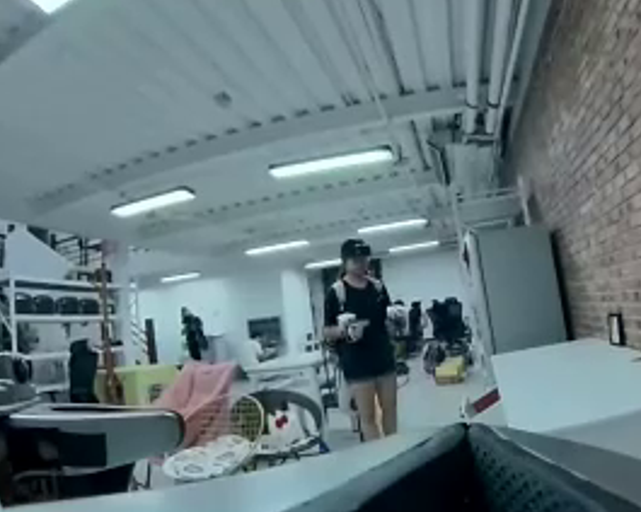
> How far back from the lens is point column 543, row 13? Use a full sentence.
The estimated depth of point column 543, row 13 from the camera is 1.53 meters.
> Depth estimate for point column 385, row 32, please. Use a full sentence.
Point column 385, row 32 has a depth from the camera of 2.27 meters.
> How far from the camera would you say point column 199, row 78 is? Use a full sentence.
The distance between the camera and point column 199, row 78 comes out to 2.78 meters.
